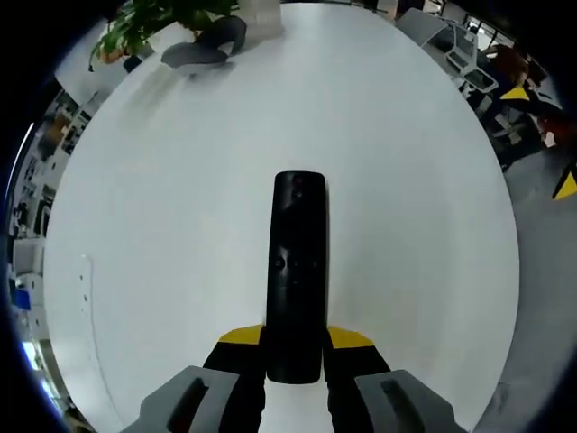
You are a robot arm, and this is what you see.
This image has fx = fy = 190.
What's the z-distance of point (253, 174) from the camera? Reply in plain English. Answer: The z-distance from the camera to point (253, 174) is 15.6 cm.
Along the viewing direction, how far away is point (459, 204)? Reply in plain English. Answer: The depth of point (459, 204) is 14.2 cm.
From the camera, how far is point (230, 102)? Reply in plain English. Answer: Along the camera's viewing axis, point (230, 102) is 18.3 cm out.
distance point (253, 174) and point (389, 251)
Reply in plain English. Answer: The estimated distance from point (389, 251) to point (253, 174) is 12.9 cm.
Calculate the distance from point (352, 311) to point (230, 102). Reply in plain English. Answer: The segment joining point (352, 311) and point (230, 102) has a length of 25.4 cm.
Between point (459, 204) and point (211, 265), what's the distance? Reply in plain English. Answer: Straight-line distance, point (459, 204) to point (211, 265): 24.1 cm.
